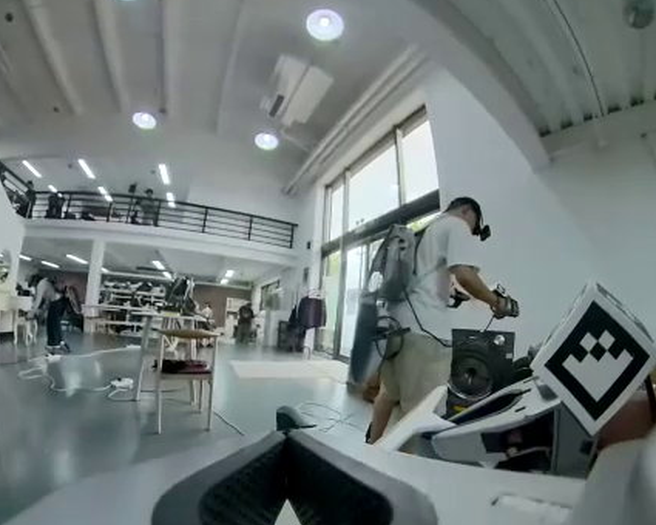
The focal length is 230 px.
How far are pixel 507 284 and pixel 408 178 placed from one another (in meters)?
2.296

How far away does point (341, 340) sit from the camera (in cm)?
448.9

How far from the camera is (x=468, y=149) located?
2.547 meters

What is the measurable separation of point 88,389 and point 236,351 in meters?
3.181

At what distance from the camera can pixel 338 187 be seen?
5555 millimetres

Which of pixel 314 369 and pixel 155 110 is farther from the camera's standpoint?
pixel 155 110

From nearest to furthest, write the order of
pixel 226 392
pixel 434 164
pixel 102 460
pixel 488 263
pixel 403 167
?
1. pixel 102 460
2. pixel 226 392
3. pixel 488 263
4. pixel 434 164
5. pixel 403 167

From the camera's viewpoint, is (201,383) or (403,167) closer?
(201,383)

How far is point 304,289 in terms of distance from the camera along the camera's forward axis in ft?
18.017

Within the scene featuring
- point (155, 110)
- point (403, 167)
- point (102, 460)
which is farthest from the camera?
point (155, 110)

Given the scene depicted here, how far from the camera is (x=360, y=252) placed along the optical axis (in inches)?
175.80

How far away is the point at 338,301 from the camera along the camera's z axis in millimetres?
4733

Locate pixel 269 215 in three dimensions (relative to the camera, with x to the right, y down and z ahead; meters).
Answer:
(-1.522, -1.283, 6.148)

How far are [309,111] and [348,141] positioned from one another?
99.5cm

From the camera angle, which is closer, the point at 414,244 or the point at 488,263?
the point at 414,244

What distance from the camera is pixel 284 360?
12.849 ft

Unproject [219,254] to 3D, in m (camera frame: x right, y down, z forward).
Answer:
(-2.579, -0.274, 5.310)

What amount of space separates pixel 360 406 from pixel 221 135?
6.733 meters

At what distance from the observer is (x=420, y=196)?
3240mm

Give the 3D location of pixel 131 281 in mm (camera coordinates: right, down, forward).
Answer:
(-5230, 295, 5004)

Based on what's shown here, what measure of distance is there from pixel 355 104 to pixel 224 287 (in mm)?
5303

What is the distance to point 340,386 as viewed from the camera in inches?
106.03

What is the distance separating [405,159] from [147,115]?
199.43 inches
